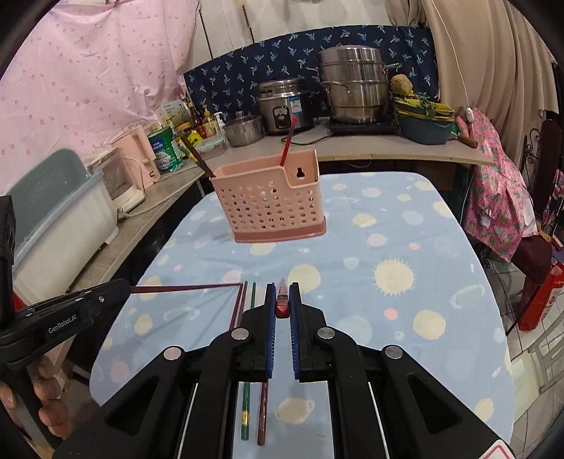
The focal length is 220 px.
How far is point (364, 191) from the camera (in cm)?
48.9
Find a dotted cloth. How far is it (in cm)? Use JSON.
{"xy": [394, 271], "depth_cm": 29.9}
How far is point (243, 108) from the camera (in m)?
1.137
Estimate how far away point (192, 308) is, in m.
0.331
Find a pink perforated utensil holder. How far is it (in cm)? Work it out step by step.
Pixel: (269, 201)
Endpoints: (222, 207), (320, 191)
Apparent size = √((320 − 222)² + (207 − 191)²) = 99 px
Physical size ≈ 17.9 cm
Distance = focal length × physical size / apparent size = 220 × 17.9 / 99 = 39.8 cm
